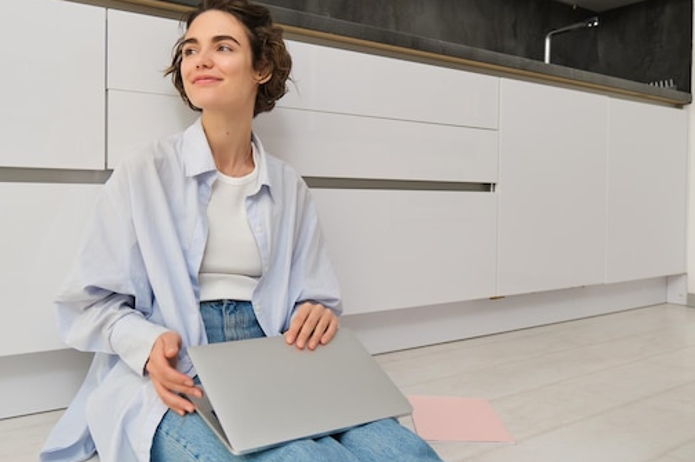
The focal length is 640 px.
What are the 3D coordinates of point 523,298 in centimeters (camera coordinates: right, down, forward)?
(65, 25, 240)

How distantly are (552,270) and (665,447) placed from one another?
1121 millimetres

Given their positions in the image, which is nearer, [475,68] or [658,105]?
[475,68]

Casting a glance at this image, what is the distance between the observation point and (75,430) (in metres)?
1.17

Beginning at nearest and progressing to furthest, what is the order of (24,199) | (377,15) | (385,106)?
(24,199), (385,106), (377,15)

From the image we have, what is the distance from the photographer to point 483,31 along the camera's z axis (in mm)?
2982

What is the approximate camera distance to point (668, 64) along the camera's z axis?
319cm

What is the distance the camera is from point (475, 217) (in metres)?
2.10

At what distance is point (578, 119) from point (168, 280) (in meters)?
1.82

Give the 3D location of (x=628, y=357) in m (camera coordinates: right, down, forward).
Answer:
(0.86, 0.39, 1.99)

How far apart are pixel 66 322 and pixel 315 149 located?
2.59 feet

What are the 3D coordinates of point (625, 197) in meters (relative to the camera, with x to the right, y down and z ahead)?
(1.14, -0.14, 2.66)

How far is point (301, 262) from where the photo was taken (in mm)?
1374

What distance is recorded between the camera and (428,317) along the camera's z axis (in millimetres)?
2101

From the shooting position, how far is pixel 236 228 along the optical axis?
4.13ft

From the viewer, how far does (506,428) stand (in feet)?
4.55

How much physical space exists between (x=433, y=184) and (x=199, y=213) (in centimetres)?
100

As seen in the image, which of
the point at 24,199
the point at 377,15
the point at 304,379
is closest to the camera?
the point at 304,379

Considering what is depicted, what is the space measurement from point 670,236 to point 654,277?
0.68 ft

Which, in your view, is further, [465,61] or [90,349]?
[465,61]

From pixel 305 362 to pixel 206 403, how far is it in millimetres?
181

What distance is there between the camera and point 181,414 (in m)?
1.02
